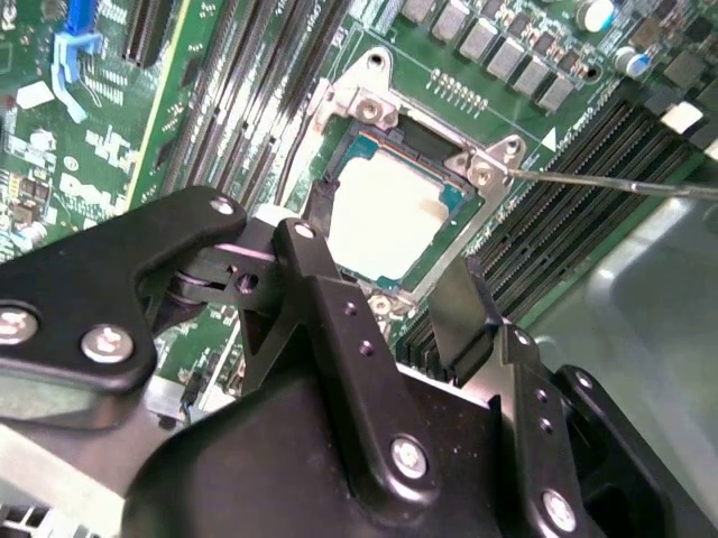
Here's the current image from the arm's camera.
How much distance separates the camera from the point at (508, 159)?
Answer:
6.2 inches
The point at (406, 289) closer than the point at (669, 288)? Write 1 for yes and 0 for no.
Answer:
0
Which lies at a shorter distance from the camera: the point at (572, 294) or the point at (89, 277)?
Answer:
the point at (89, 277)
